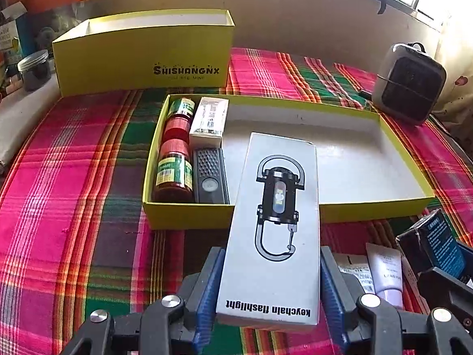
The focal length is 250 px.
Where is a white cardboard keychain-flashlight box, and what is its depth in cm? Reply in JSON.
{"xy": [273, 223], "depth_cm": 11.3}
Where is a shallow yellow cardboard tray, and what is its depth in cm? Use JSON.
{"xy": [395, 209], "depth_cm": 22.4}
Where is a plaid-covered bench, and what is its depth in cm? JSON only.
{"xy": [69, 227], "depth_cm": 16.0}
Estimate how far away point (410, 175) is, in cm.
26.3
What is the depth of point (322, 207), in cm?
19.2
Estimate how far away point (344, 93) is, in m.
0.423
